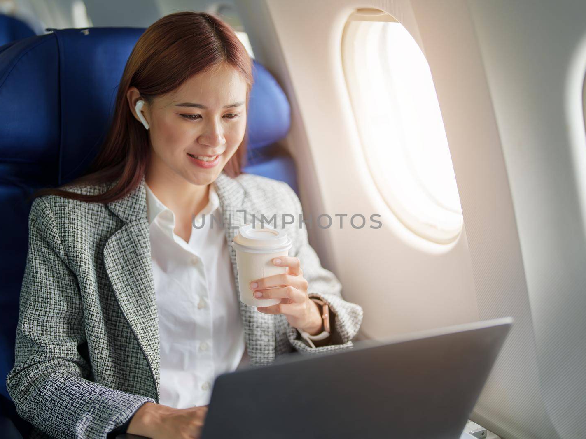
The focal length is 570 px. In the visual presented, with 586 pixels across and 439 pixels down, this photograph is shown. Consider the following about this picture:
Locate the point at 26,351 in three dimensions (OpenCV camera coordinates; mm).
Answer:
(-605, 301, 1299)

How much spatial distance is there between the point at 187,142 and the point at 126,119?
190mm

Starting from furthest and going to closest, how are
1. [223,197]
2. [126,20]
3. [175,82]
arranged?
[126,20] → [223,197] → [175,82]

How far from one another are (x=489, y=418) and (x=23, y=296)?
1165 millimetres

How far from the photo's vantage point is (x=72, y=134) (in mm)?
1476

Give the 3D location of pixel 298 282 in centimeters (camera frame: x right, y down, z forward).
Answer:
(1, 15, 133)

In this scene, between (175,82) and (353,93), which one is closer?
(175,82)

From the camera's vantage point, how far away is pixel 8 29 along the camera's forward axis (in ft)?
9.92

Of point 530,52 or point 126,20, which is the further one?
point 126,20

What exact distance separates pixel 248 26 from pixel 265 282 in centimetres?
107

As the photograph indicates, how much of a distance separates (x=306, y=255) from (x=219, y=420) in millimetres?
881

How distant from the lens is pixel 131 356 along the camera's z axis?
1377 millimetres

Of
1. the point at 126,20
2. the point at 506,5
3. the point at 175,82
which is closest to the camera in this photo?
the point at 506,5

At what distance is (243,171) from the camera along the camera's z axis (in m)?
1.78

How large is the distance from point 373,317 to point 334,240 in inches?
11.2

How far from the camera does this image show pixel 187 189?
5.04ft

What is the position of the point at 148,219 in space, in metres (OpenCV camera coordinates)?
(-0.37, 0.00, 1.46)

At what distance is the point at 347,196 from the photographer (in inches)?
74.6

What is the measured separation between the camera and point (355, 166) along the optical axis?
1.85m

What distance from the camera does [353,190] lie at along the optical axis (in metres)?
1.87

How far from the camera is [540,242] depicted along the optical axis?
3.95 feet

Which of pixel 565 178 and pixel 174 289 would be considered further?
pixel 174 289

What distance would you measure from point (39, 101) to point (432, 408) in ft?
3.78
